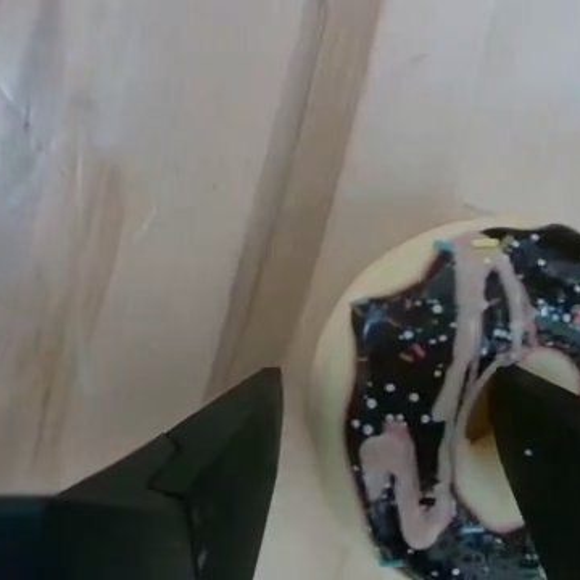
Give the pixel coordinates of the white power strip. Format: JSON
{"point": null}
At which pixel can you see the chocolate donut, and how far away, in centimeters? Format: JSON
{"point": [381, 468], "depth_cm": 9.3}
